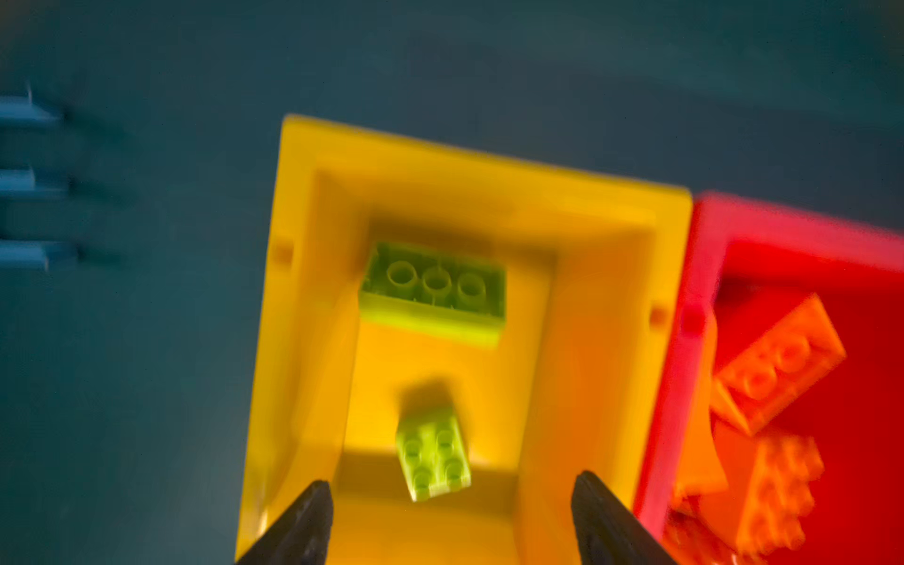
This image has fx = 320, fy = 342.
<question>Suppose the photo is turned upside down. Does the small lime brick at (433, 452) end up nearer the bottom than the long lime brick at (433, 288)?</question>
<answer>no</answer>
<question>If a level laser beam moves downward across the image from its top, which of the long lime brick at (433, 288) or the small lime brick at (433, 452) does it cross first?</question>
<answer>the long lime brick</answer>
